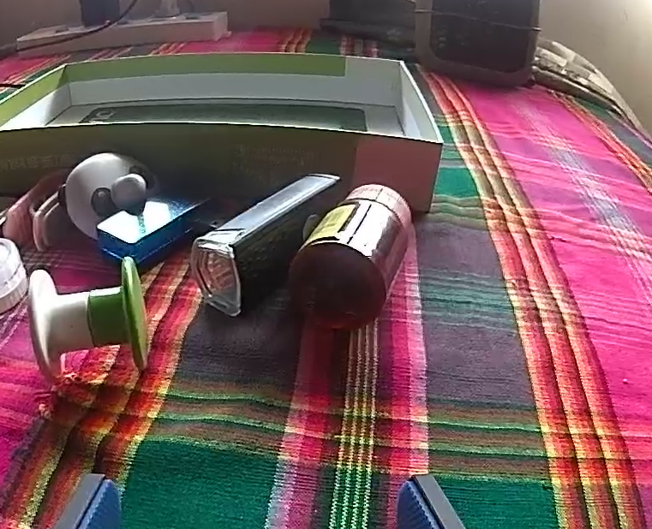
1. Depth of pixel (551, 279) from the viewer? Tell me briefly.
It's 20.8 centimetres away.
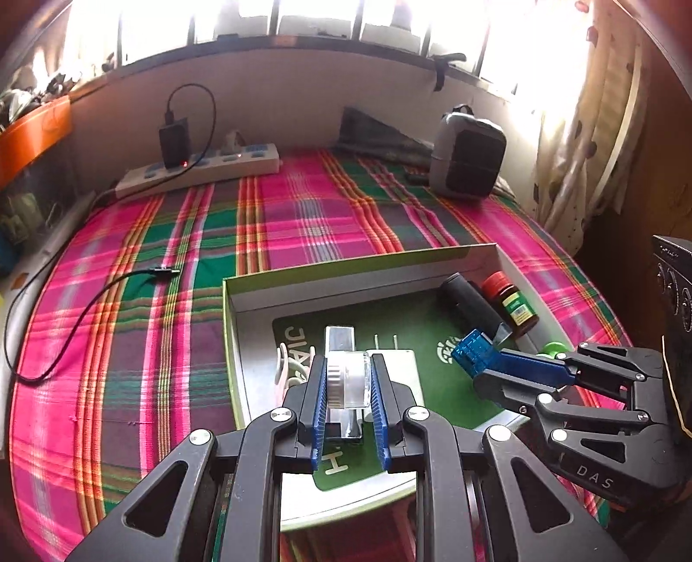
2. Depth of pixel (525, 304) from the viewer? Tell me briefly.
It's 18.2 centimetres away.
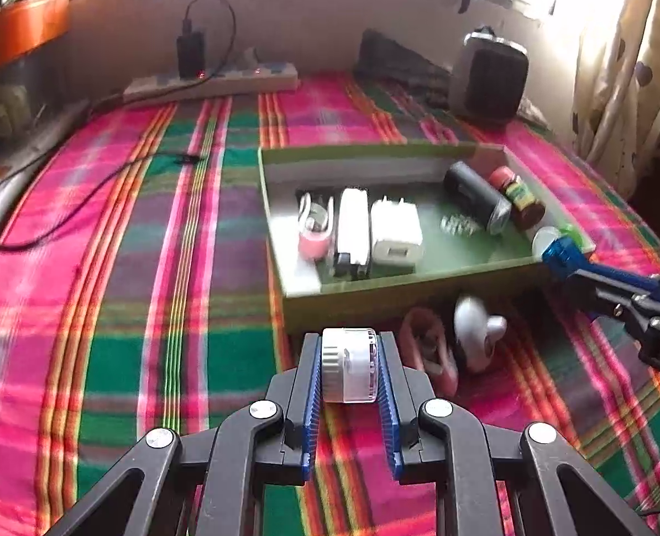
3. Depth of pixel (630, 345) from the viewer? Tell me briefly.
It's 18.8 centimetres away.
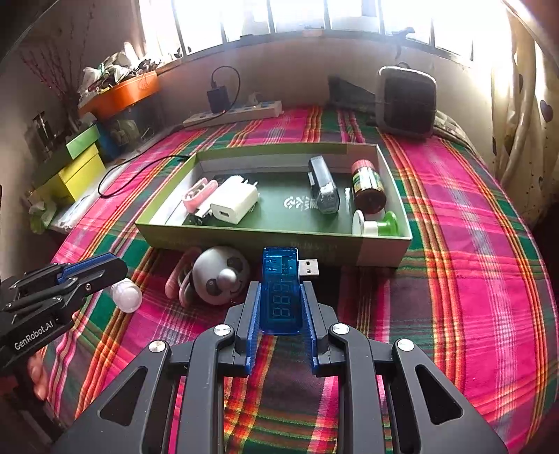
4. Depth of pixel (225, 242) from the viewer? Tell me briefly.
It's 16.4 centimetres away.
